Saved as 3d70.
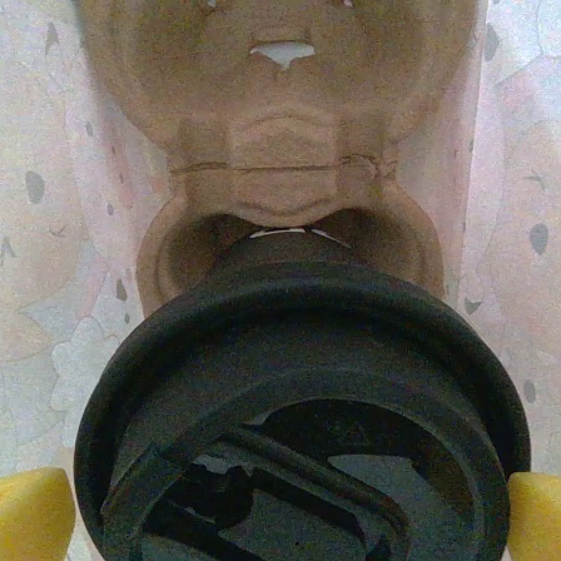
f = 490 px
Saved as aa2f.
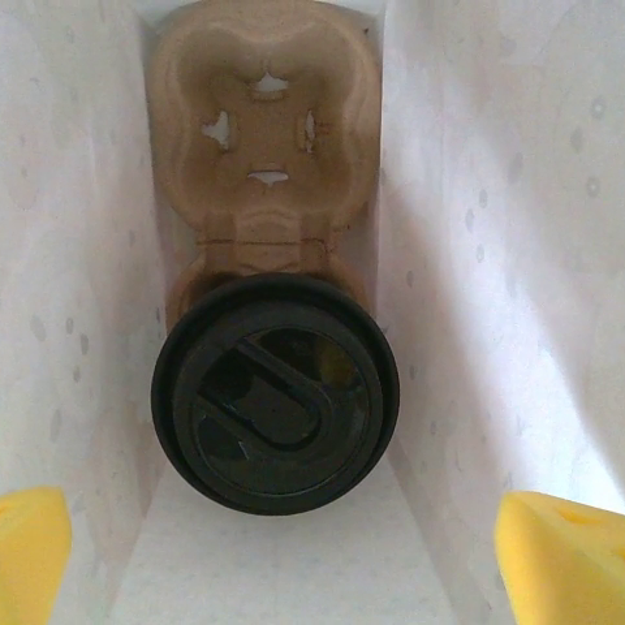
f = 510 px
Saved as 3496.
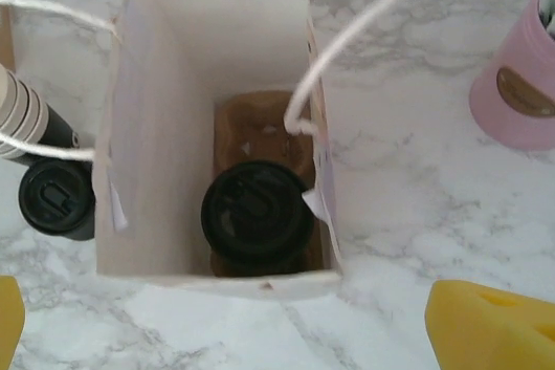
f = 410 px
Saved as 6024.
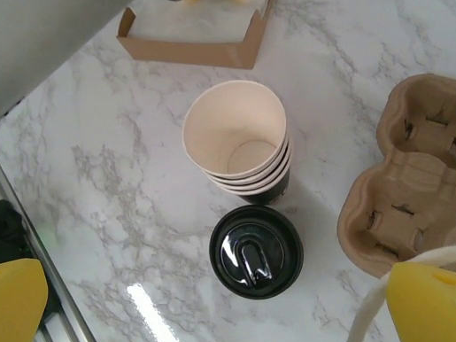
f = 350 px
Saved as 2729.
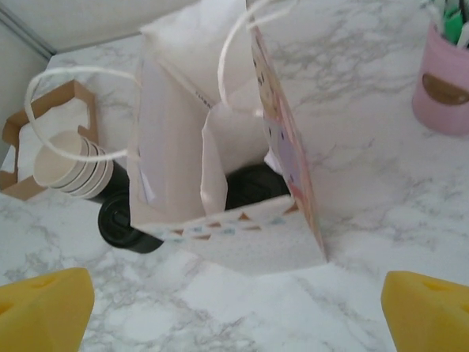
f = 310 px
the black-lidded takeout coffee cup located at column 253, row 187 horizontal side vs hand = right
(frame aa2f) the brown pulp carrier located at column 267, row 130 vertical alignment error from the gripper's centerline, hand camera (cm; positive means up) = 4.8
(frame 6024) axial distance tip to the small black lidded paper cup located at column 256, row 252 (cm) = 18.2
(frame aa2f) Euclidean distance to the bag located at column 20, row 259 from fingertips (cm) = 8.8
